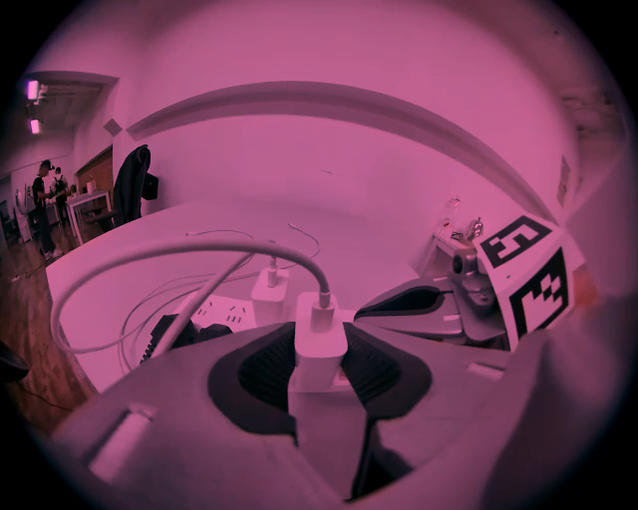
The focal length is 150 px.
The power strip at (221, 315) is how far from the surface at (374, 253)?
42.2 cm
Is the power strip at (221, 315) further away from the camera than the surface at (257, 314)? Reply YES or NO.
YES
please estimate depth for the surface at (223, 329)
11.0 cm
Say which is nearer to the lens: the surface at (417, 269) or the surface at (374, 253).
The surface at (374, 253)
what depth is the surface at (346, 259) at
38.7 cm
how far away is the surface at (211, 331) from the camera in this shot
10.2 cm
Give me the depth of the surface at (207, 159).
94.7 cm
